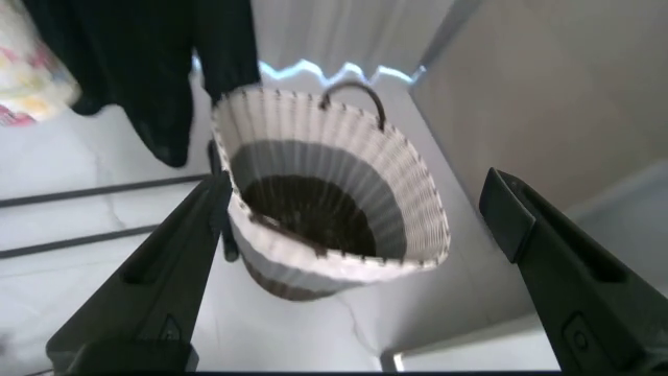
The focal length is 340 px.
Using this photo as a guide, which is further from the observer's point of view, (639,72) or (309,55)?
(309,55)

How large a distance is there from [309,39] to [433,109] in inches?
23.03

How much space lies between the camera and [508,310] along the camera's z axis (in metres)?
1.066

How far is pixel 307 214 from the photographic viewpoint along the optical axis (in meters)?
1.005

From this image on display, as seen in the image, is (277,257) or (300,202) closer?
(277,257)

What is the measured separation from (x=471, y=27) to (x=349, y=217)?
0.855 metres

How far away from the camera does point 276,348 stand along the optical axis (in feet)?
2.805

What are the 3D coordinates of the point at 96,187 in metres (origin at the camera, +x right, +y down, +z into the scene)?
(-0.670, -0.001, 0.960)

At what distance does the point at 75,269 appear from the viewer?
2.743 feet

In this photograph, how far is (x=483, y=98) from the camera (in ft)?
3.989

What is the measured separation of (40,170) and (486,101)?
1418mm

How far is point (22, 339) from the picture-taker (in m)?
0.739

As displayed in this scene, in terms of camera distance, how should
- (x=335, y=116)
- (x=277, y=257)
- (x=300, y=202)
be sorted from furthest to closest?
(x=300, y=202)
(x=335, y=116)
(x=277, y=257)

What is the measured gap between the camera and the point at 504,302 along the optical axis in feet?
3.527

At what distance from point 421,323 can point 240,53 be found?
2.891ft

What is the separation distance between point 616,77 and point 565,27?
0.204m

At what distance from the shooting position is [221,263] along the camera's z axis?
0.922 meters

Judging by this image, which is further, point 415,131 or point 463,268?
point 415,131

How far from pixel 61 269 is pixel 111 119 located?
488 mm

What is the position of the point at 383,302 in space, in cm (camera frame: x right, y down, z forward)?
(15.0, 32.9, 97.5)

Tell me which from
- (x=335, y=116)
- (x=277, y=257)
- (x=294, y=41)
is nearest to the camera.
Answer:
(x=277, y=257)

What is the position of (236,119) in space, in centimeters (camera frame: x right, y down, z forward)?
(-20.8, -15.0, 74.4)

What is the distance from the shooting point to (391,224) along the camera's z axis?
32.04 inches
